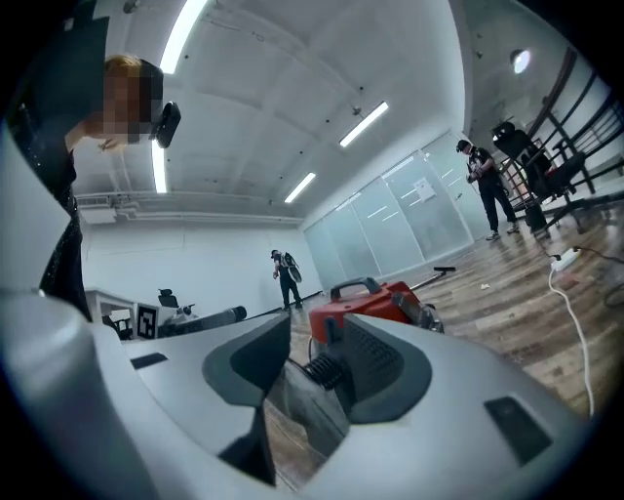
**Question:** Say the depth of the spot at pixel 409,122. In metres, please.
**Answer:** That's 2.642 m.

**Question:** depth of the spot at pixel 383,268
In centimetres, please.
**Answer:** It's roughly 364.9 cm from the lens.

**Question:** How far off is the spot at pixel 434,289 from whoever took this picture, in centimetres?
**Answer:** I'd estimate 122.5 cm.

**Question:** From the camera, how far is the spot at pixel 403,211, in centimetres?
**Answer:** Looks like 318.4 cm.

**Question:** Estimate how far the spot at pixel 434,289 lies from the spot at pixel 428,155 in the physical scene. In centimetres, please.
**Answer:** Straight line: 318.0 cm.

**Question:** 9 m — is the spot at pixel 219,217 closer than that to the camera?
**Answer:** Yes

